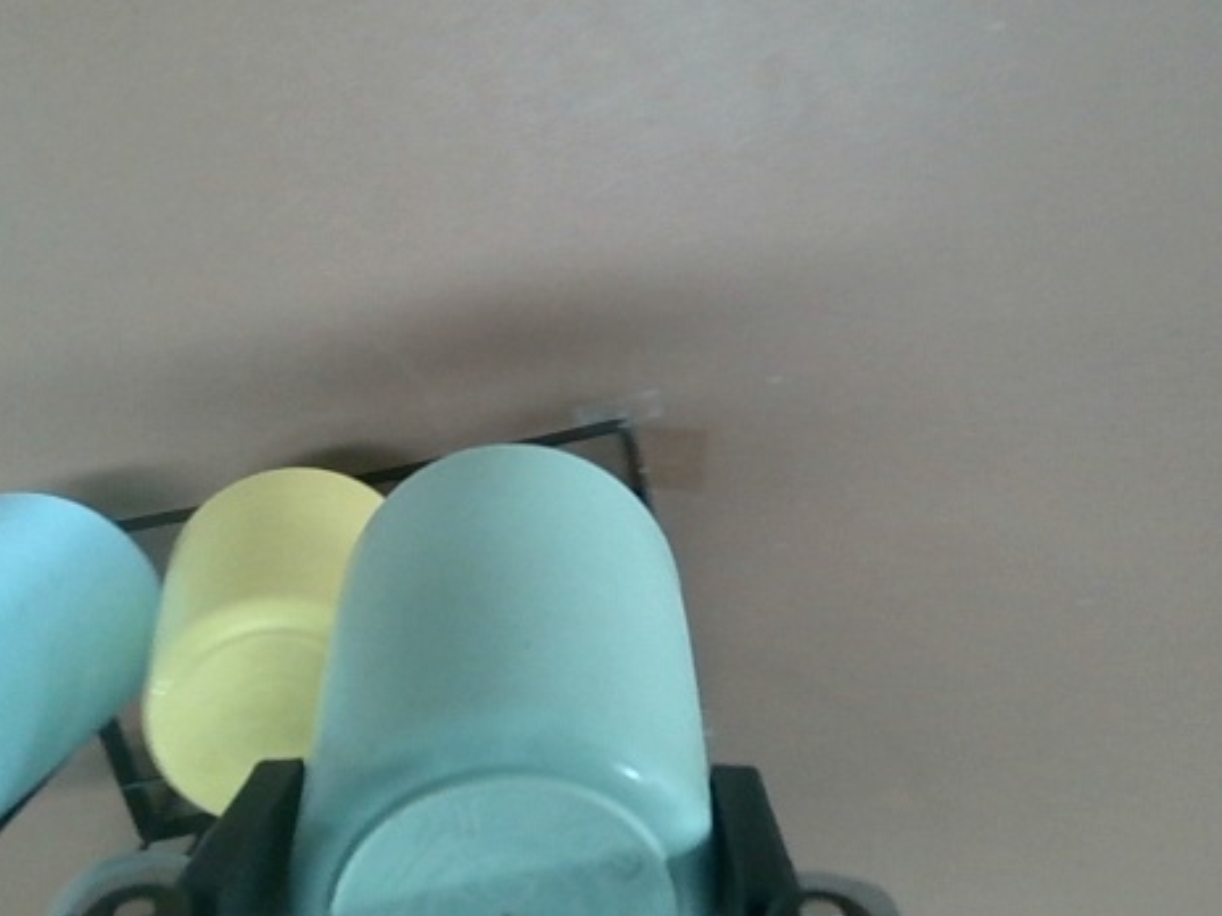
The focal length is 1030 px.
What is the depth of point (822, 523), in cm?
38.3
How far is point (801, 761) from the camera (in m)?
0.409
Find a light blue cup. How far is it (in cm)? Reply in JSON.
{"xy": [3, 637], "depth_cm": 25.2}
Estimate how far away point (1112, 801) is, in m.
0.415
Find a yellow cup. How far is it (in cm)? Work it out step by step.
Location: (254, 568)
Endpoints: (196, 804), (293, 469)
Size in the image = √((293 - 196)² + (804 - 469)²) = 349 px
True size ≈ 9.1 cm
Depth = focal length × true size / size in the image = 1030 × 9.1 / 349 = 26.9 cm
